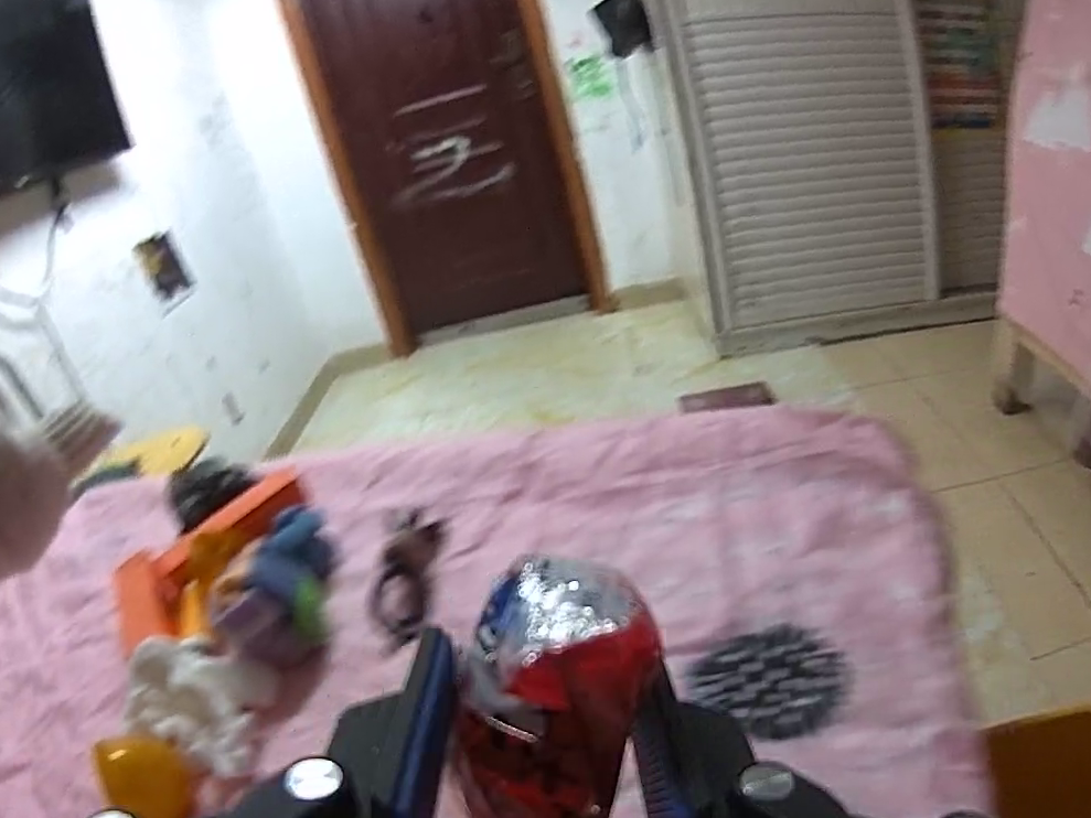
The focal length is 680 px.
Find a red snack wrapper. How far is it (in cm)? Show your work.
Location: (565, 653)
Endpoints: (458, 713), (620, 766)
Span in pixels = sqrt((620 - 458)^2 + (766 - 713)^2) = 170 px
True span ≈ 2.6 cm
Depth = focal length * true span / span in pixels = 680 * 2.6 / 170 = 10.4 cm
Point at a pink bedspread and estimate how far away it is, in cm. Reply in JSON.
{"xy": [810, 513], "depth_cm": 26.6}
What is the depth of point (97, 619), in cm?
33.2
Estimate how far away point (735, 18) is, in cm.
146.3
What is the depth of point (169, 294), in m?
1.690
